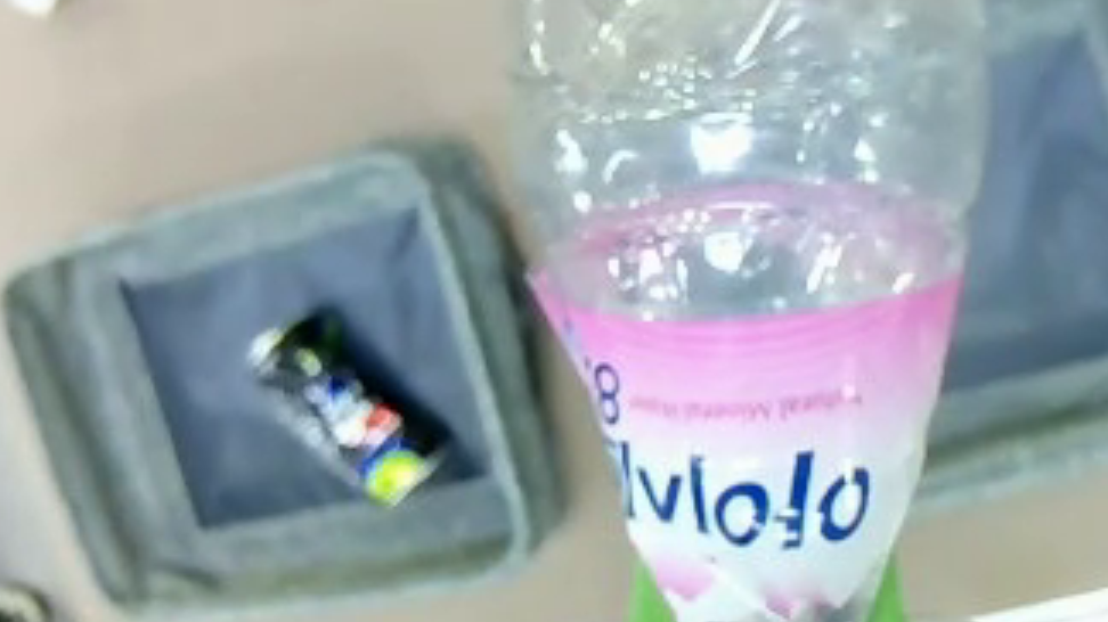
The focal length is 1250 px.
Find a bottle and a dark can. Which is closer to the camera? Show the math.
Bottle: pixel (754, 42), depth ~ 10.4 cm
Dark can: pixel (350, 425), depth ~ 63.5 cm
Comparison: 10.4 < 63.5
Answer: bottle
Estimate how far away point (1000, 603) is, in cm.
63.6
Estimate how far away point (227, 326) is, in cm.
69.1
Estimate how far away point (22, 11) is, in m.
0.69
